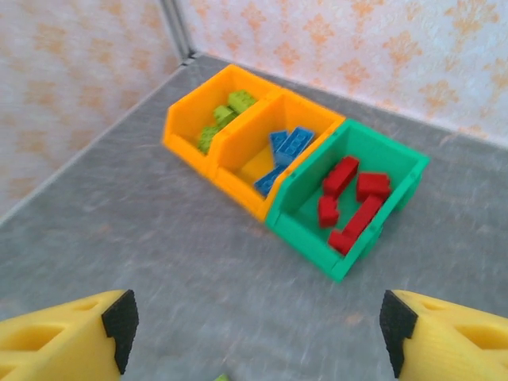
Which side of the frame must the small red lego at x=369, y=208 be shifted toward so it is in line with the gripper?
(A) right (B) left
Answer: B
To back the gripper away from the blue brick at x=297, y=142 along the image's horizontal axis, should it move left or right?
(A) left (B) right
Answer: A
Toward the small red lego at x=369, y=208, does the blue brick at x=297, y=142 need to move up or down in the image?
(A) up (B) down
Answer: B
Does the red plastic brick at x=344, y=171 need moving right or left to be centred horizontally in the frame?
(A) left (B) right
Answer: A
